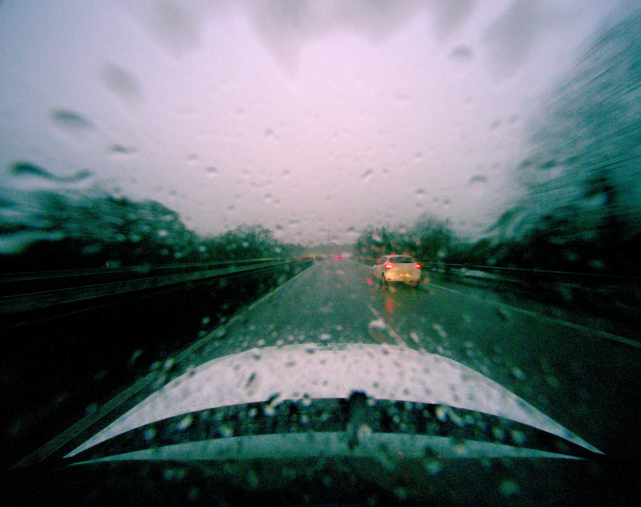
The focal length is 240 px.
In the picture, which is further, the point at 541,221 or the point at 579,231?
the point at 541,221

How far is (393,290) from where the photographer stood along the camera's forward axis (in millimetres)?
10097

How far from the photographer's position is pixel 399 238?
33.0ft

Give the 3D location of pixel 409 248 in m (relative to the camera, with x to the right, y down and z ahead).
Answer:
(3.56, -0.15, 10.14)

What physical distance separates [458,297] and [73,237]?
87.9ft

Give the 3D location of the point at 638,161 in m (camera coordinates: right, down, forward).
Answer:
(14.76, -4.21, 11.28)

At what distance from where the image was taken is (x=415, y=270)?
32.9 ft

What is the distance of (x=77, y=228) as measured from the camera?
1925 cm

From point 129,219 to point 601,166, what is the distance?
113 feet

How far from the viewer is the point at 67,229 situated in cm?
1902

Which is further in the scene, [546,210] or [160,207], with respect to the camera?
[160,207]

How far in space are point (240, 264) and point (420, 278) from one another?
24.6 feet

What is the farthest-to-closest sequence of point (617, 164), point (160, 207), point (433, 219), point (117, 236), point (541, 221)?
point (433, 219) → point (160, 207) → point (117, 236) → point (541, 221) → point (617, 164)

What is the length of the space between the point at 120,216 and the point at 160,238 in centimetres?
602

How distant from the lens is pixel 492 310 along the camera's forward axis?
244 inches

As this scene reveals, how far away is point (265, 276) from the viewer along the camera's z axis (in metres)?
16.5

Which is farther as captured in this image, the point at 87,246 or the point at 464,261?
the point at 464,261

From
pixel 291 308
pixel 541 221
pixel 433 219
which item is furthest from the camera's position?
pixel 433 219

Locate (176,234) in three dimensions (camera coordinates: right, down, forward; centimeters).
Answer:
(-1950, -228, 3148)

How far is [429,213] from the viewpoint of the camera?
3604 cm

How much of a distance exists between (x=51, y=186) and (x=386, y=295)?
1155 inches

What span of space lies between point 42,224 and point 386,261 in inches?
978

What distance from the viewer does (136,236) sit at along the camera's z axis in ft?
83.9
